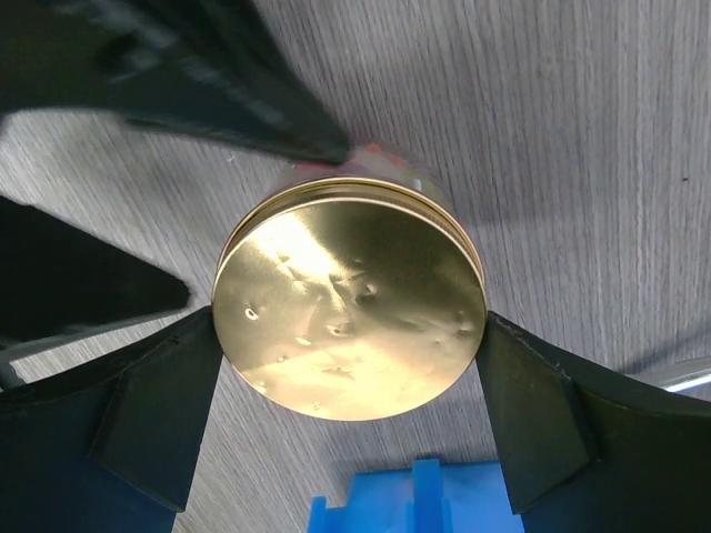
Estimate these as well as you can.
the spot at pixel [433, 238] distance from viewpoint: 112 mm
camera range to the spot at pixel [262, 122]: 98 mm
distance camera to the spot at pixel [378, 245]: 114 mm
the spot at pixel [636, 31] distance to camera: 145 mm
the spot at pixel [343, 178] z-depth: 119 mm
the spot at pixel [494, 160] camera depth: 170 mm
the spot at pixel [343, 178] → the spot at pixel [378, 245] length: 21 mm
